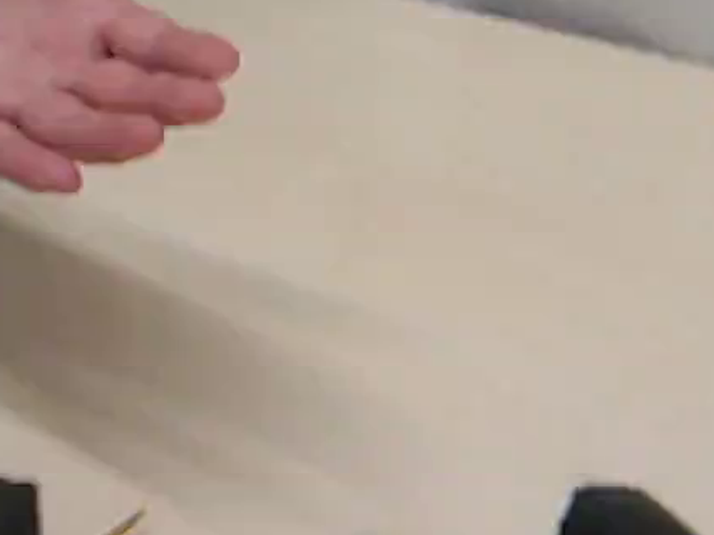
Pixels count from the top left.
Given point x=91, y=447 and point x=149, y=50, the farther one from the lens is point x=91, y=447.
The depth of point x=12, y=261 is 68.6 centimeters.
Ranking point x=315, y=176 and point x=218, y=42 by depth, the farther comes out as point x=315, y=176.
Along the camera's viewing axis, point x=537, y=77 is 76.4 centimeters out.
